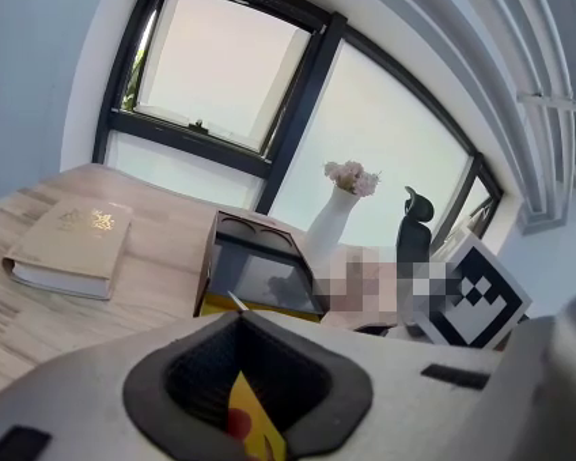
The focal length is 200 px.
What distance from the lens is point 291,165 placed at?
1.130 meters

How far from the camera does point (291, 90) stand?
93.8 centimetres

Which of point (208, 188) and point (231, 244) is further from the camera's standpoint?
point (208, 188)

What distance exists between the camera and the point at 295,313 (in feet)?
1.066

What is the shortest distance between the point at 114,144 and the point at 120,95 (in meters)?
0.254

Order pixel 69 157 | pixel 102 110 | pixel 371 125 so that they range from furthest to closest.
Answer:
pixel 371 125
pixel 102 110
pixel 69 157

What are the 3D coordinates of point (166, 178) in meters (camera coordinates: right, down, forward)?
(-0.623, -0.268, 0.918)

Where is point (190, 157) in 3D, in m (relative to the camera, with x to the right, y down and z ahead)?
(-0.473, -0.368, 0.900)

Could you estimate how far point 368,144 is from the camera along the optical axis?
1217 millimetres

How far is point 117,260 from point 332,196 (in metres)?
0.521

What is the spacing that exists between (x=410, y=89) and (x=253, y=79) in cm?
99.3

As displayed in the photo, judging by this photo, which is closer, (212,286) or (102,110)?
(212,286)

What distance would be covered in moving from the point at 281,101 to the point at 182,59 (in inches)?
23.24

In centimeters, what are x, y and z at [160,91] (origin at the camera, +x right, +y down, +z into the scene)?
(-65.5, -76.3, 82.5)

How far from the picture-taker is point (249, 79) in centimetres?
92.5

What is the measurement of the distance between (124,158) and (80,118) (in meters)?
0.325

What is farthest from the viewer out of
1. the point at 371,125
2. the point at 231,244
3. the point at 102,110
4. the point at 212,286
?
the point at 371,125

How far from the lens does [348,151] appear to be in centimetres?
119.8

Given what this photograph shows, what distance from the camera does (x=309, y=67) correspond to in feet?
2.791

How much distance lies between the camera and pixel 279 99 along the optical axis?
1026 millimetres

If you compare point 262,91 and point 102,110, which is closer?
point 102,110

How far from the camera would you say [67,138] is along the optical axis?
1.445 ft

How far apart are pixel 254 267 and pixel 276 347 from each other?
11.51 inches
